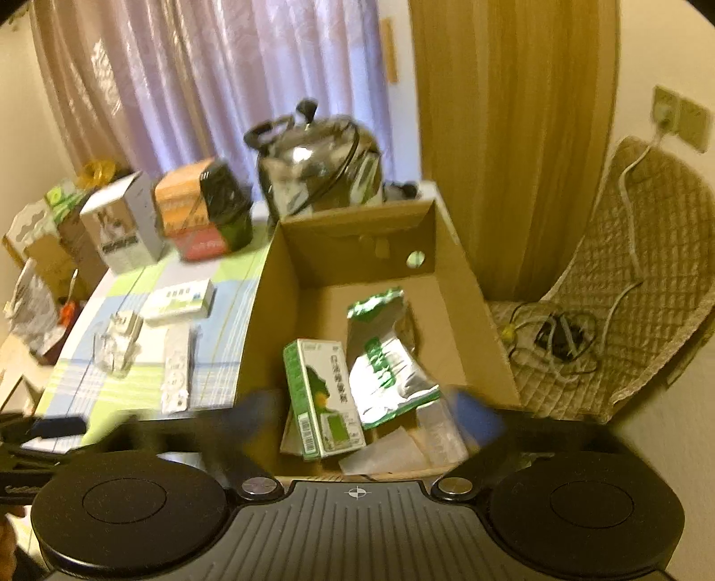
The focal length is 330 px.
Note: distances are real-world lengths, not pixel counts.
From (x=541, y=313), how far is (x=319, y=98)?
4.075 feet

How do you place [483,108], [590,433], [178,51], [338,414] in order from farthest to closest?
1. [178,51]
2. [483,108]
3. [338,414]
4. [590,433]

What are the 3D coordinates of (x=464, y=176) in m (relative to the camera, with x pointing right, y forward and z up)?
(0.247, 0.701, 0.307)

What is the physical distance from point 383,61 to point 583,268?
3.697 feet

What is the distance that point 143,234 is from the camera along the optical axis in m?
0.592

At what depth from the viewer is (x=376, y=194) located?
546 millimetres

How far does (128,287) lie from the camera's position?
0.600m

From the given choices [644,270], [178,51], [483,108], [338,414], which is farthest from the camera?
[178,51]

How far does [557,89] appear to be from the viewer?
1.701ft

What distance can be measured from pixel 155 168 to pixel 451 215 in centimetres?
151.5

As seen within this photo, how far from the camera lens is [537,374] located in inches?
27.31

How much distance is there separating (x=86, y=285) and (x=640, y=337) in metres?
1.765

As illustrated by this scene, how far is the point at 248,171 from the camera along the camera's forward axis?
1507 mm

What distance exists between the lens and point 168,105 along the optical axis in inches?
45.39

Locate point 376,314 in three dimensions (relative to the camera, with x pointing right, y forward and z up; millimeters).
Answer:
(23, 414, -5)

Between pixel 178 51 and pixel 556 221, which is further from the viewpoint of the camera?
pixel 178 51

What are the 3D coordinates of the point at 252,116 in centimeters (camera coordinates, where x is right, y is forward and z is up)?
(-48.5, 131.7, 89.5)

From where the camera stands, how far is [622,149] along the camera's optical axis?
491 millimetres

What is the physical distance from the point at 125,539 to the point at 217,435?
0.137 feet

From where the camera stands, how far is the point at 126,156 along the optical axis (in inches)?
52.32

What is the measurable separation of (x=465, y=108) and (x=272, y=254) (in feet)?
1.697

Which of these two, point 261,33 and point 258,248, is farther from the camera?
point 261,33

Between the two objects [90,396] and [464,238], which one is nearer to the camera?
[90,396]
